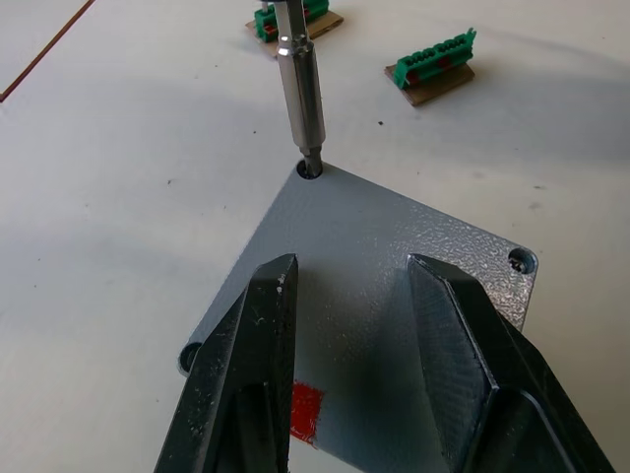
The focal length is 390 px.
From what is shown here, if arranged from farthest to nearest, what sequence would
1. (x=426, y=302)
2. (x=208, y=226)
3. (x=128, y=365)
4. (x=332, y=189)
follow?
(x=208, y=226), (x=128, y=365), (x=332, y=189), (x=426, y=302)

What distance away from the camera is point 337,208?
0.362 feet

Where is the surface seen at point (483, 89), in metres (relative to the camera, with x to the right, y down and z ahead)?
(0.093, -0.081, 0.212)

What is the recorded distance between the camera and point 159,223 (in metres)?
0.170

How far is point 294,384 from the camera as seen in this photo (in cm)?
9.0

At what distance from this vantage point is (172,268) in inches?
6.35

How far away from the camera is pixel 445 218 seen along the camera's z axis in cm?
11.0

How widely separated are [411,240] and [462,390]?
0.047 meters

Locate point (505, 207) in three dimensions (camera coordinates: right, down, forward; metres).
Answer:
(0.090, -0.013, 0.181)

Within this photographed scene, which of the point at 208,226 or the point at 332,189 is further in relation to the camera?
the point at 208,226

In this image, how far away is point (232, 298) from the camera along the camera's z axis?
9.8 centimetres

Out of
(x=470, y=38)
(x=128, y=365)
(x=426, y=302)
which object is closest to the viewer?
(x=426, y=302)

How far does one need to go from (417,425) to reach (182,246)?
4.67 inches

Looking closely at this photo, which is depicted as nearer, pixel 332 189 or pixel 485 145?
pixel 332 189

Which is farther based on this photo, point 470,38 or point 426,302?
point 470,38

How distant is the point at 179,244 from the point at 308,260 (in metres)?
0.084

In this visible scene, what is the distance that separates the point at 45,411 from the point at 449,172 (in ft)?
0.637

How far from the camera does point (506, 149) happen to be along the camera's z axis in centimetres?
19.6

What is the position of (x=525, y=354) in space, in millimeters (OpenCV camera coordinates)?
(35, 20, 63)

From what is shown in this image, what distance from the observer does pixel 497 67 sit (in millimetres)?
219

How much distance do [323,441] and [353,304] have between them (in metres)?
0.032

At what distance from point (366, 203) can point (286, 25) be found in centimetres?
5.1

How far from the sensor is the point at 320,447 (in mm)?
86
